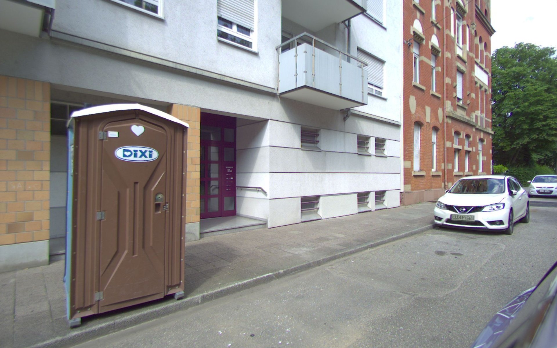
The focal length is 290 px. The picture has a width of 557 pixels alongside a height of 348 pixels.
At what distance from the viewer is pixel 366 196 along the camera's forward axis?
10.9m

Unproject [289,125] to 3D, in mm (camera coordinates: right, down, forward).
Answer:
(404, -1238, 8148)

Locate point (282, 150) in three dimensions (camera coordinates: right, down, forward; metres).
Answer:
(0.22, -0.53, 7.99)

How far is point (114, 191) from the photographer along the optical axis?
9.81ft

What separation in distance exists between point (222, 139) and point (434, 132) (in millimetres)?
12184

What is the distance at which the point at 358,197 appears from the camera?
34.0 ft

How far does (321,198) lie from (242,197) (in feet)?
8.12

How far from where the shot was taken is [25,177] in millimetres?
4400

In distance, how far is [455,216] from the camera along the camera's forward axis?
7674mm

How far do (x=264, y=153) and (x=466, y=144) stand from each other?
15990mm

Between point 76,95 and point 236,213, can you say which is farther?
point 236,213

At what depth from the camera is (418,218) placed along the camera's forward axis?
946 cm

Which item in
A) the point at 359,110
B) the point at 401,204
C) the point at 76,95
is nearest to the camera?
the point at 76,95

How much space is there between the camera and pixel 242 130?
8585 millimetres

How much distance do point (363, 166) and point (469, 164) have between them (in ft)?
42.5

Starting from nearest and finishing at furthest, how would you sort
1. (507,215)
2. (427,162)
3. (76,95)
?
(76,95)
(507,215)
(427,162)

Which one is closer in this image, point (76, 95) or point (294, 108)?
point (76, 95)

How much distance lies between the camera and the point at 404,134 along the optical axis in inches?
505

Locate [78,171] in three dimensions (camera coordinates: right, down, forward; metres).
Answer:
(-1.91, 0.01, 2.80)

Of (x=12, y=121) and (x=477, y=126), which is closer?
(x=12, y=121)

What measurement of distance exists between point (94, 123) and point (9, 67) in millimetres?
2774

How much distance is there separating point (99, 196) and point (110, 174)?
0.24 m

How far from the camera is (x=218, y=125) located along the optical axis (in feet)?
27.6
